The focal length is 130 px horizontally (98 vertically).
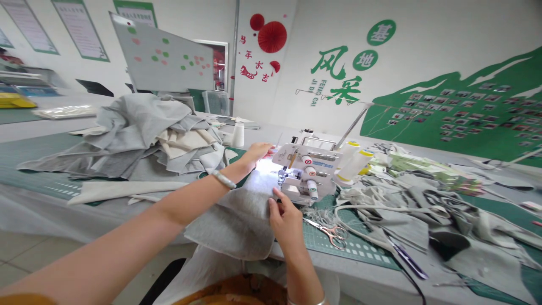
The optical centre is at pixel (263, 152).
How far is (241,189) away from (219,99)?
3.038 metres

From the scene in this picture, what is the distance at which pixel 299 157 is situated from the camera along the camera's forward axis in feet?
1.104

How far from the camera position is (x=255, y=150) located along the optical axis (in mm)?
326

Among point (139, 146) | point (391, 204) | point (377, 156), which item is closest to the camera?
point (139, 146)

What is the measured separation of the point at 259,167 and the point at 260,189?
106 millimetres

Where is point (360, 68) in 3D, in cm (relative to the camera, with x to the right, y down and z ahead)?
(167.1, -191.4, 226.1)

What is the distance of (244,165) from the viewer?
30.5cm

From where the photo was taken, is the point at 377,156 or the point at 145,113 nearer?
the point at 145,113

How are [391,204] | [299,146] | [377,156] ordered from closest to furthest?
[299,146] < [391,204] < [377,156]

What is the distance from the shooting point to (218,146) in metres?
0.565

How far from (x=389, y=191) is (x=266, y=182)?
1.767 ft

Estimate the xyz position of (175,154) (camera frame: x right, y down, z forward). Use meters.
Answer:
(-0.285, 0.013, 0.423)

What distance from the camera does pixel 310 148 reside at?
32.5 centimetres

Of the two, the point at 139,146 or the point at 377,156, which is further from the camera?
the point at 377,156

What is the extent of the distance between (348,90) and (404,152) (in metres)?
2.311

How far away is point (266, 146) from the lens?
1.158 ft

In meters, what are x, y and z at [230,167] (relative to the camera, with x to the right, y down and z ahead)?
(-0.076, 0.048, 0.299)

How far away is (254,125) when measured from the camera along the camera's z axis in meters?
1.195

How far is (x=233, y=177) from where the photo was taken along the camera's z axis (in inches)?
11.83

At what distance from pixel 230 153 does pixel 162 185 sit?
301 millimetres

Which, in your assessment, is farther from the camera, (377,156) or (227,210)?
(377,156)

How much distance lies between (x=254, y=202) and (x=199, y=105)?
113.01 inches

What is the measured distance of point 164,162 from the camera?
439 millimetres
